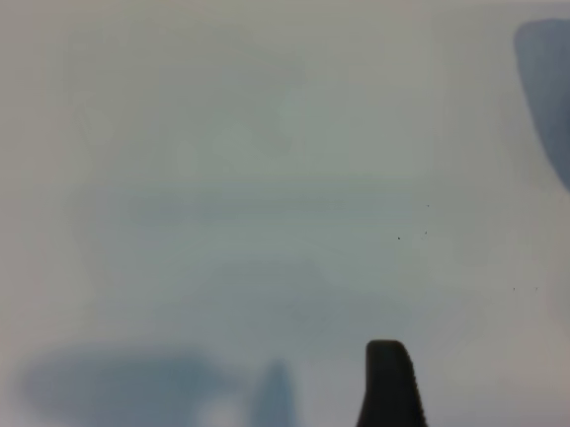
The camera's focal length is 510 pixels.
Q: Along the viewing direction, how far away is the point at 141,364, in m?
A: 0.308 metres
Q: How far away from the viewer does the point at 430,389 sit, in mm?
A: 301 millimetres
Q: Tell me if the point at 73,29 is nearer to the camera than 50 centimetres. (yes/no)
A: yes
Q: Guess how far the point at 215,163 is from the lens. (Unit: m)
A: 0.363 metres
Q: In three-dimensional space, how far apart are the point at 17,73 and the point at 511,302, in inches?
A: 15.3 inches
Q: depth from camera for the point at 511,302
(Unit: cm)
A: 32.4 centimetres
